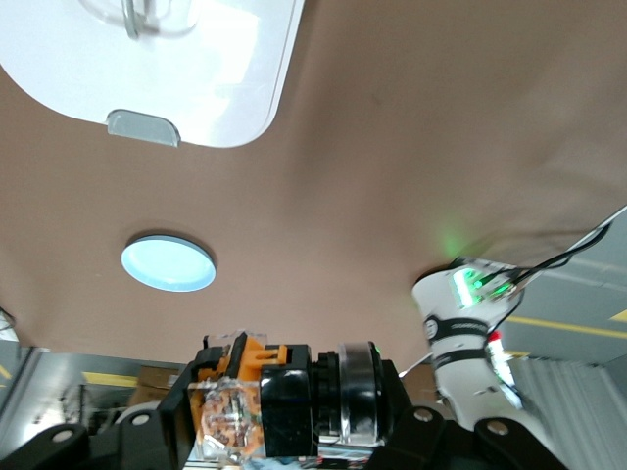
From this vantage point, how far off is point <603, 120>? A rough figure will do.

21 inches.

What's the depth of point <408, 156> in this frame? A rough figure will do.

23 inches.

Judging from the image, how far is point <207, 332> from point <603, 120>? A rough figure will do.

39 inches.

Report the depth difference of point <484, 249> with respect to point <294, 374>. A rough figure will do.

26 inches.

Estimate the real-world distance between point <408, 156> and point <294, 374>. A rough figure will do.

20 inches.

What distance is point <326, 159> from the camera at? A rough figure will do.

23 inches.

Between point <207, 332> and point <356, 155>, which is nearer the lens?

Point <356, 155>.

